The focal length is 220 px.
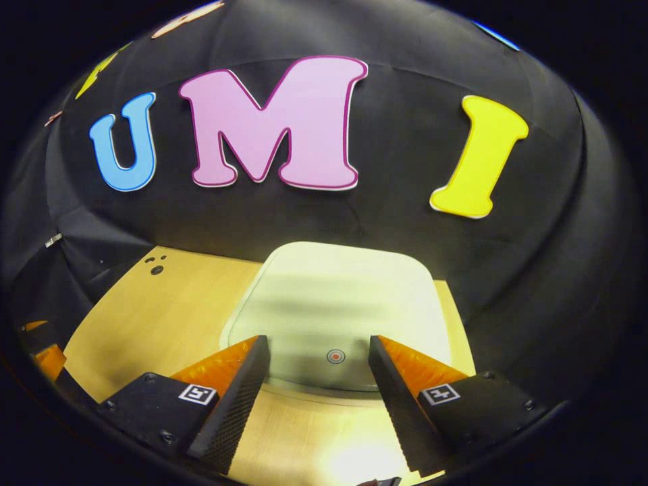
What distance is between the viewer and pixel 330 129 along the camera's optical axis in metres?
0.324

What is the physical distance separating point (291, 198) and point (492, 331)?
0.773 metres

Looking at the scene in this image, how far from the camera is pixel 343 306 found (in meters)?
0.202

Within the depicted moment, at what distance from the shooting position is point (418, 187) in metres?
0.381

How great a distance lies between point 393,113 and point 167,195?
568 millimetres

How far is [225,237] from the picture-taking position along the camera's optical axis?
1.883ft

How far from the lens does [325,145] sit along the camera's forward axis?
0.347 m

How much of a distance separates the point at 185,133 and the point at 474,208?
2.111ft

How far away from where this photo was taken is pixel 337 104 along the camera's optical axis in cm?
28.8

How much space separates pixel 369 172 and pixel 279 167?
16.9 centimetres

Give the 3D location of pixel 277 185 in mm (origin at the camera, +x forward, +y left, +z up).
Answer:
(421, 93, 132)

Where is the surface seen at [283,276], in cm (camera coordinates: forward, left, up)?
(23.9, 4.5, -4.3)

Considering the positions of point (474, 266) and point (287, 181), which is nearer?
point (287, 181)

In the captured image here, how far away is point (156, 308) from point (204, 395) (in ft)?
2.021

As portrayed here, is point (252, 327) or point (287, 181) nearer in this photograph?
point (252, 327)

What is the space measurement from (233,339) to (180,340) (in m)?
0.402

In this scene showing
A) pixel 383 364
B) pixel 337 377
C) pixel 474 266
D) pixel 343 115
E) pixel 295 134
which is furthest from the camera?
pixel 474 266

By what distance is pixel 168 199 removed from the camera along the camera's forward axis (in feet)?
1.530

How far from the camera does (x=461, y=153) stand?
12.12 inches

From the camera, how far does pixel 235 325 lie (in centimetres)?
17.0

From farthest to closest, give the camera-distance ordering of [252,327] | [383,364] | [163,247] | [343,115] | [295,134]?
[163,247]
[295,134]
[343,115]
[252,327]
[383,364]

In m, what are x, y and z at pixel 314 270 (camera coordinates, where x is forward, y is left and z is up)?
(0.252, 0.011, -0.036)

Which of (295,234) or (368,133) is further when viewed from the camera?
(295,234)
